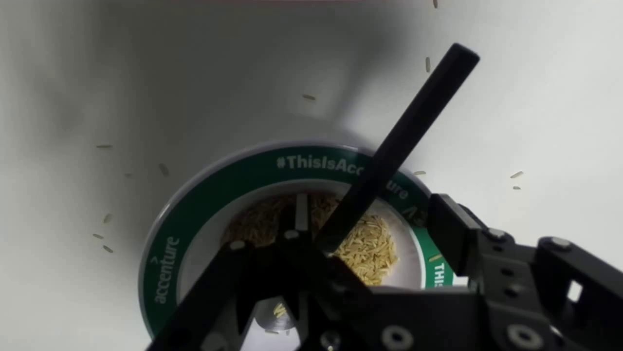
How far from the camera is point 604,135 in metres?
0.200

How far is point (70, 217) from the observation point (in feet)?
0.687

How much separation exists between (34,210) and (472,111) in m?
0.272

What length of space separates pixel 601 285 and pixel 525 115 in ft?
0.413

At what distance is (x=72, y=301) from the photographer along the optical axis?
0.233 metres

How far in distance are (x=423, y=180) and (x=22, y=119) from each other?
23.5cm

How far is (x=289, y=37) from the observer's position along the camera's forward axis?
0.574ft

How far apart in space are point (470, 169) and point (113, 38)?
0.705 feet

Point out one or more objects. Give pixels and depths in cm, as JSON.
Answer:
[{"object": "round green-rimmed bowl", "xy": [199, 205], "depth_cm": 15.2}, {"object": "white table", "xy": [544, 107], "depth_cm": 19.3}, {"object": "silver black-handled spoon", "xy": [402, 138], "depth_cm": 13.6}]

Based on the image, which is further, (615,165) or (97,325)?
(97,325)

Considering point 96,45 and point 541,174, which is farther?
point 541,174

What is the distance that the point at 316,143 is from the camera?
147mm

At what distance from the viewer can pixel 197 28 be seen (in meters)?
0.172

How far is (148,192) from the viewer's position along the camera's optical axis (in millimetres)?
205

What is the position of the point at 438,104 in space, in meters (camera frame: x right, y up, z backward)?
(0.051, 0.027, -0.129)

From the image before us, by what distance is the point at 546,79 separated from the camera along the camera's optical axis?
0.613 ft

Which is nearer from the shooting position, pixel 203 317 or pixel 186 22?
pixel 203 317

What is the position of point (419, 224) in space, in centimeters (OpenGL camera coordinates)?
(5.8, -2.5, -17.0)
